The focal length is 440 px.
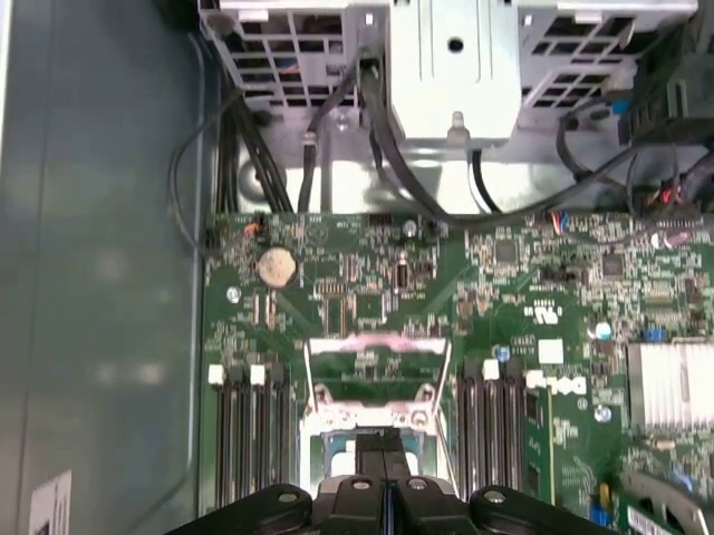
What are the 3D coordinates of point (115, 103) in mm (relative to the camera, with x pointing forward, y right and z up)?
(156, -85, 60)

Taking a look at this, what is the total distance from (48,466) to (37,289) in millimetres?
49

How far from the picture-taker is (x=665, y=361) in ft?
0.738

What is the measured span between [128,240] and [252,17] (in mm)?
99

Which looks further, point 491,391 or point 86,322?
point 491,391

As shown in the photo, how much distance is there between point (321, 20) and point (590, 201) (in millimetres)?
179

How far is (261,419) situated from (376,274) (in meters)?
0.096

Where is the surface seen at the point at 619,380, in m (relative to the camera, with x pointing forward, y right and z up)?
(0.233, 0.141, -0.058)

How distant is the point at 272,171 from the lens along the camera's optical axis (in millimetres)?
252

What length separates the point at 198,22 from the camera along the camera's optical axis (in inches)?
8.22

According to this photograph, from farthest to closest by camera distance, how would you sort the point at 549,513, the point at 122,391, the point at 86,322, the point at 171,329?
the point at 171,329
the point at 122,391
the point at 86,322
the point at 549,513

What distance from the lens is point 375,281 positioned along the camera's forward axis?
9.35 inches

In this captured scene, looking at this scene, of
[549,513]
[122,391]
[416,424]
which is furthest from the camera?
[416,424]

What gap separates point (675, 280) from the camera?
0.780ft

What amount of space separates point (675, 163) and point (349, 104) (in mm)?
176

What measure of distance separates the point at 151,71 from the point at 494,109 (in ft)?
0.458

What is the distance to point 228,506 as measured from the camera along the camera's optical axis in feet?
0.316

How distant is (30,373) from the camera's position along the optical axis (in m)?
0.114

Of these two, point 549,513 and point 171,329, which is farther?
point 171,329

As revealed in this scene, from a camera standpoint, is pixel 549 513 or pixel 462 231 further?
pixel 462 231

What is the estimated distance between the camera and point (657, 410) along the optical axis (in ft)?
0.732

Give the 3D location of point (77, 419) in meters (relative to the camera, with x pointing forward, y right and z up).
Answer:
(0.133, -0.084, -0.045)

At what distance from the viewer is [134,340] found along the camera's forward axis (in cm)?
16.8
